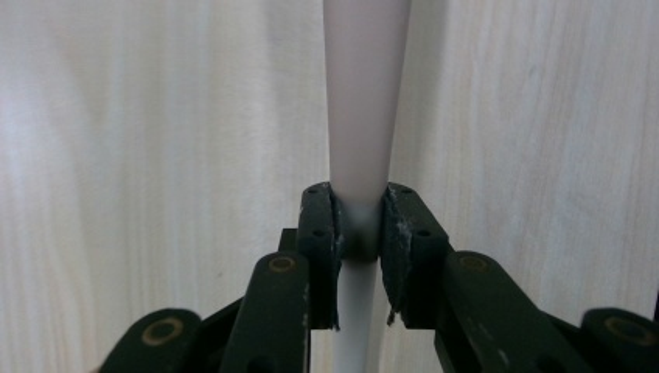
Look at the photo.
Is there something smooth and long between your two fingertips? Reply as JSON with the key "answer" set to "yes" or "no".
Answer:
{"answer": "yes"}
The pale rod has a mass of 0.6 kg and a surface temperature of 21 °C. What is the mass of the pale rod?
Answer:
0.6 kg
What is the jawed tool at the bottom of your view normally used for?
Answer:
Gripping and holding objects
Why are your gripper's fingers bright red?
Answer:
The gripper's fingers are black, not red.
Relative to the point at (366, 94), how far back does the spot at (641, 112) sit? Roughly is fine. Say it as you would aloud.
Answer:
Six centimetres.
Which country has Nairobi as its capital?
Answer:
Kenya
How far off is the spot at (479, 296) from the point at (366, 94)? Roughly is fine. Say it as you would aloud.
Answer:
Five centimetres.
